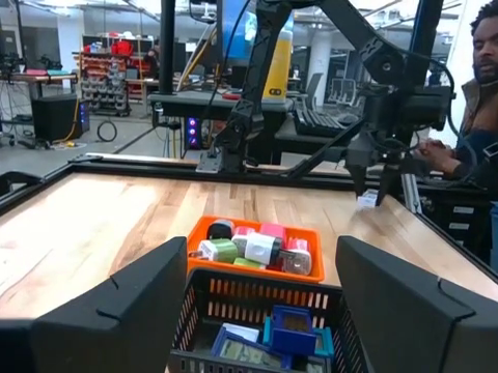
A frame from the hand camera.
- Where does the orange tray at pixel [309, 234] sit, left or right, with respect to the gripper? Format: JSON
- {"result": "right"}
